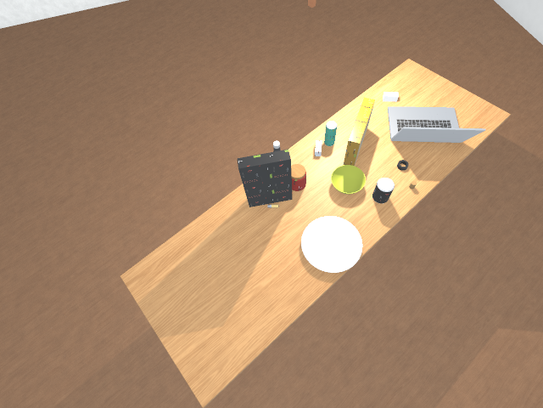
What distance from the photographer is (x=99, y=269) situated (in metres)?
2.16

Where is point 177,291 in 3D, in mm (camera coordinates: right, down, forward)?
(-391, 366, 1329)

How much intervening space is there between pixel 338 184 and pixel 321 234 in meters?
0.27

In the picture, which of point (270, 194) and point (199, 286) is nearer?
point (199, 286)

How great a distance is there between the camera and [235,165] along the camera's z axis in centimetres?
249.7

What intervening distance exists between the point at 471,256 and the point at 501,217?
0.38m

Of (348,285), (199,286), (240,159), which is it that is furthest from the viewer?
(348,285)

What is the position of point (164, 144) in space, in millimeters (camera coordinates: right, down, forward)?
(-896, -499, 2659)

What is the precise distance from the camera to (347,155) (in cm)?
148.5

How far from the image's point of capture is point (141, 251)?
2.21m

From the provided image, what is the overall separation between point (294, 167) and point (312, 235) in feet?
1.04

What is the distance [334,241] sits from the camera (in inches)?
54.24

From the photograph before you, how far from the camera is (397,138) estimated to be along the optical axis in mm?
1577

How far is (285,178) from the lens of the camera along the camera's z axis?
1.34m

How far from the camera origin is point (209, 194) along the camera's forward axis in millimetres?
2386

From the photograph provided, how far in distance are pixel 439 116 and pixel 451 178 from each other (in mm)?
814

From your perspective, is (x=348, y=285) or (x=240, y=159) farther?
(x=348, y=285)

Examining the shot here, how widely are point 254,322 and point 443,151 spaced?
47.38 inches

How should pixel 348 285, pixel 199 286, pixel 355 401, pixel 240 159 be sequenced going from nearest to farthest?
pixel 240 159 → pixel 199 286 → pixel 355 401 → pixel 348 285

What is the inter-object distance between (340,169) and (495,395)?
4.703 ft

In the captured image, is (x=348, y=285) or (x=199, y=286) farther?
(x=348, y=285)

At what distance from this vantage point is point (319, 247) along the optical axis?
1370 mm

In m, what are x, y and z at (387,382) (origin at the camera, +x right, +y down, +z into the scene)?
(0.626, 0.961, 1.722)
